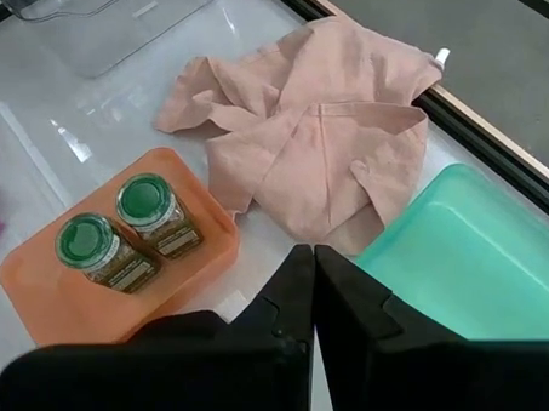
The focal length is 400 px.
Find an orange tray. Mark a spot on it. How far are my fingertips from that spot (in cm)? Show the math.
Where the fingertips would meet: at (316, 262), depth ≈ 10.9 cm
Orange tray: at (29, 296), depth ≈ 34.7 cm
Forward = object depth - fingertip depth = 34.7 - 10.9 = 23.8 cm
Right of the fingertips ≈ -23.2 cm
Down from the fingertips ≈ 7.1 cm
Total distance = sqrt(forward^2 + right^2 + down^2) = sqrt(23.8^2 + (-23.2)^2 + 7.1^2) = 34.0 cm
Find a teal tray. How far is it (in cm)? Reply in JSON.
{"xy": [490, 277], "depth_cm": 37.0}
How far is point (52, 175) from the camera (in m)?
0.450
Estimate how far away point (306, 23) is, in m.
0.481
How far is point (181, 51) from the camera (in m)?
0.508
